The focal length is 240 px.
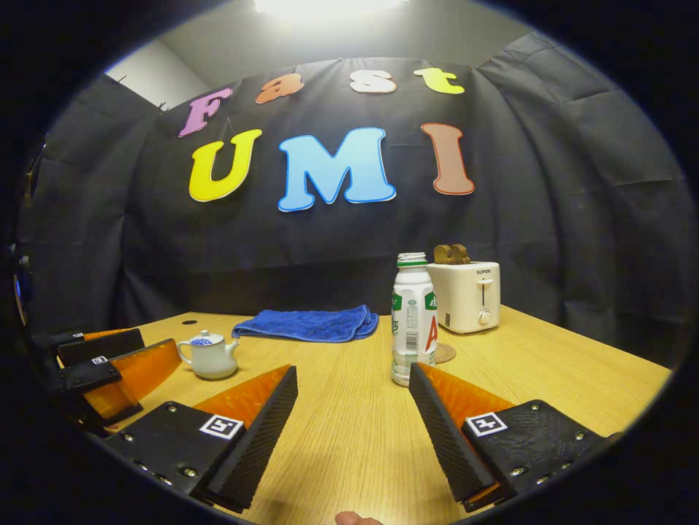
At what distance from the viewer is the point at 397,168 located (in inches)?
26.37

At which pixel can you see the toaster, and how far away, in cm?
(467, 295), 43.4 cm

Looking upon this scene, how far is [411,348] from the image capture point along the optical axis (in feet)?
0.881

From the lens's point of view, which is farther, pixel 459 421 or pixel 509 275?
pixel 509 275

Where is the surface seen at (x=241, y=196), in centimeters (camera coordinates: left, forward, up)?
(36.5, 69.4, 25.4)

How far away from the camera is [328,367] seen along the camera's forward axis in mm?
359

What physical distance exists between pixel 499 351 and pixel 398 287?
263 millimetres

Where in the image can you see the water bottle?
[413, 319]

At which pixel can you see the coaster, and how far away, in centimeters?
[443, 354], 35.9 centimeters

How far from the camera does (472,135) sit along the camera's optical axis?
0.666m

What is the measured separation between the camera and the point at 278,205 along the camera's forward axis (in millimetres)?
685

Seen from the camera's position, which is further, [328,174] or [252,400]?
[328,174]

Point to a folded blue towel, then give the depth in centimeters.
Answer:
(309, 323), 53.0 centimeters

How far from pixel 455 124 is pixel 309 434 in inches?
41.20

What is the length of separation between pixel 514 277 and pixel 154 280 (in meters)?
1.372

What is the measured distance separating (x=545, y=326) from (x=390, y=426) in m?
0.464

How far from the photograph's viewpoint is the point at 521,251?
25.07 inches

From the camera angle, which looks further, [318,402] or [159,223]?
[159,223]

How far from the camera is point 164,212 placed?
0.684 meters

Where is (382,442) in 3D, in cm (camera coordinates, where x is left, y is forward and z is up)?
(-3.3, 16.1, -20.1)

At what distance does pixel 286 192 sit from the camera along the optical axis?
68.1cm
